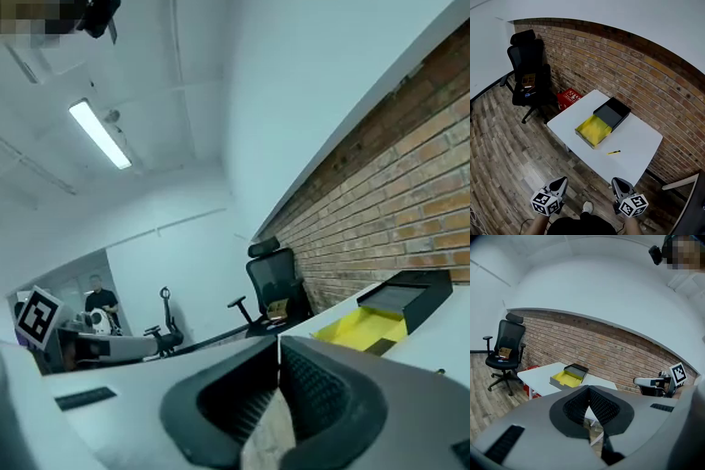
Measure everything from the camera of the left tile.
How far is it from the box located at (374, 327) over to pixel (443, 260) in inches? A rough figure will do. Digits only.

13

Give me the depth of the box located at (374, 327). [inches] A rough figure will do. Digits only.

16

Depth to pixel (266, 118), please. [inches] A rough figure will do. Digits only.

44

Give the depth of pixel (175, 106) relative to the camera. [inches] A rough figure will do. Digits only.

82

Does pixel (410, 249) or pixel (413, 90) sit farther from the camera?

pixel (410, 249)

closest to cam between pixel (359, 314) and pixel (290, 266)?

pixel (359, 314)

